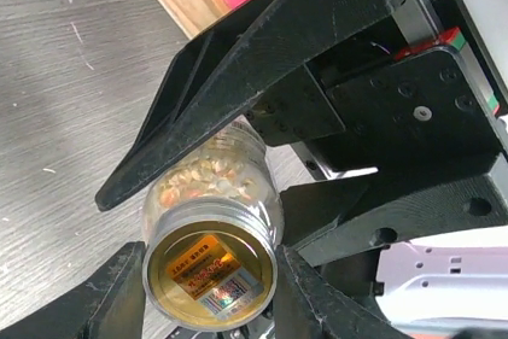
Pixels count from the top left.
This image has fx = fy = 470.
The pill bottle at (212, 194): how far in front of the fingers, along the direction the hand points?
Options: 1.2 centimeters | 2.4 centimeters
1.2 centimeters
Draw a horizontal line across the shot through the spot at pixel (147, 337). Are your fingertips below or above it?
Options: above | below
above
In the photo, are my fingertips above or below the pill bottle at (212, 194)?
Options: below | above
below
